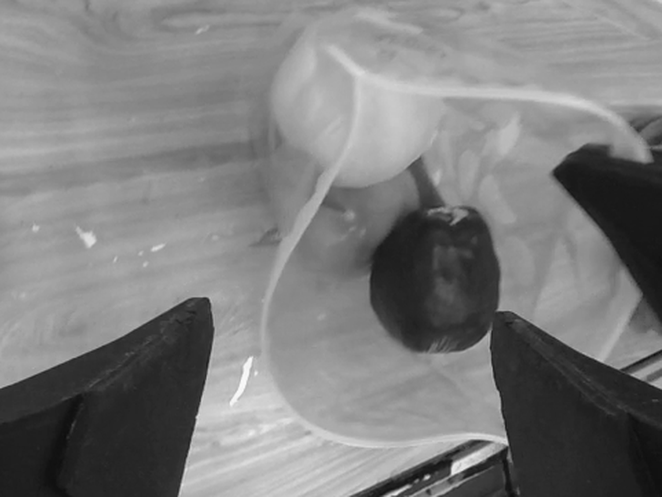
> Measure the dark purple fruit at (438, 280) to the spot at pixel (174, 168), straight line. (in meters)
roughly 0.193 m
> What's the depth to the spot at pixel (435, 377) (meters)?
roughly 0.439 m
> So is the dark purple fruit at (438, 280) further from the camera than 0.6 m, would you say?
no
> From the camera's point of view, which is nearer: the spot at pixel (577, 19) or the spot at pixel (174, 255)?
the spot at pixel (174, 255)
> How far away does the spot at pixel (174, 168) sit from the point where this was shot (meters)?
roughly 0.360 m
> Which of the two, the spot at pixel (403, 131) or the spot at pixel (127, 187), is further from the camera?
the spot at pixel (127, 187)
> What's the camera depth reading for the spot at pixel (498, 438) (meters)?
roughly 0.456 m
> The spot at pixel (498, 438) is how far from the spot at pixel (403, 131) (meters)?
roughly 0.325 m
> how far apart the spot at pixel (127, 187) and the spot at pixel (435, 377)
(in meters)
roughly 0.276 m
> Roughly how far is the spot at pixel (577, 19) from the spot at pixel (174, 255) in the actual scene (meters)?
roughly 0.455 m
